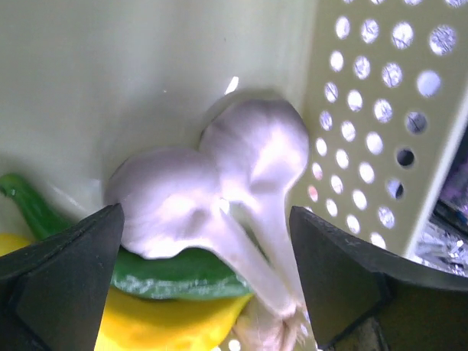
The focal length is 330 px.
Suppose the yellow banana seen at (160,320) gets nudged to the left in the picture; would it end up more centred?
no
Which way should the gripper drift, left or right, to bump into the yellow banana seen at (160,320)?
left
